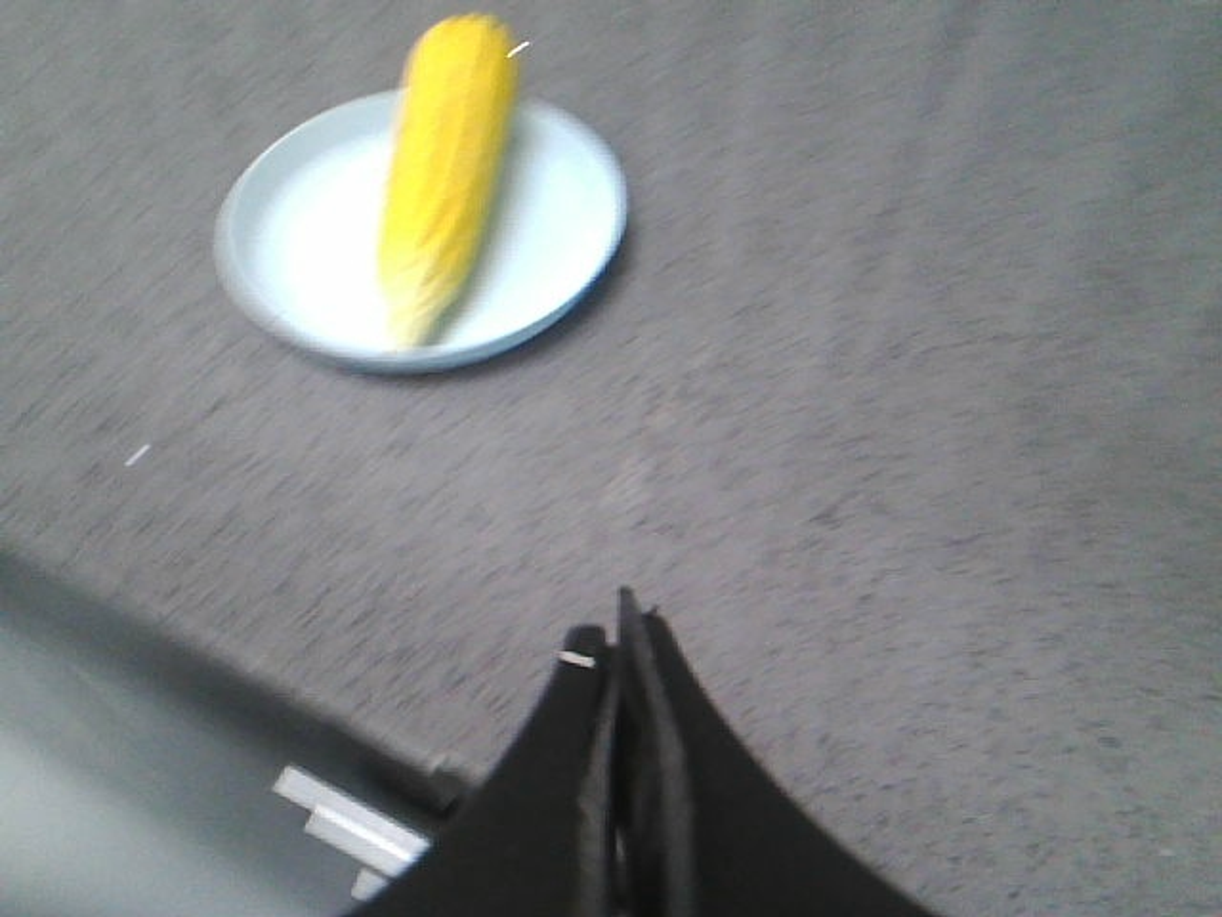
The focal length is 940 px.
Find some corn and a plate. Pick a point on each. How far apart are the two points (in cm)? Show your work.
Corn: pixel (461, 75), depth ≈ 44.1 cm
Plate: pixel (298, 218), depth ≈ 45.6 cm
Gap in the image plane ≈ 10.3 cm
Depth gap = 45.6 - 44.1 = 1.5 cm
Total distance = sqrt(gap in the image plane^2 + depth gap^2) = sqrt(10.3^2 + 1.5^2) = 10.4 cm
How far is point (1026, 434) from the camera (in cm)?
39.3
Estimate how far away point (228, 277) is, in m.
0.437
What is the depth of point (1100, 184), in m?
0.492
